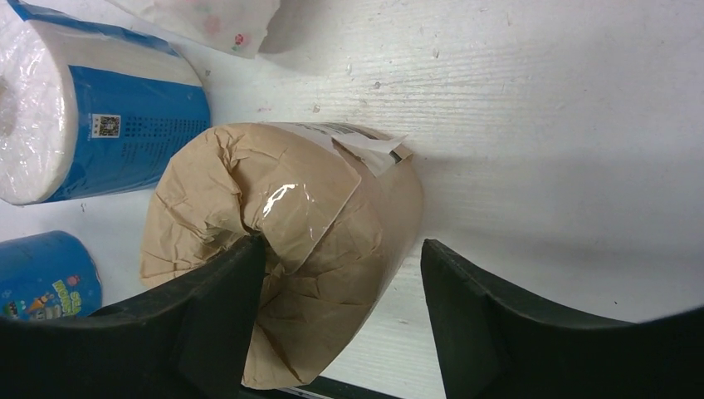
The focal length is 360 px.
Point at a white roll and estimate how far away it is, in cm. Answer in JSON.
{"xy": [104, 104], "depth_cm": 19.2}
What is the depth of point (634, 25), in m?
0.166
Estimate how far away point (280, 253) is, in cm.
12.1
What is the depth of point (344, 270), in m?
0.117
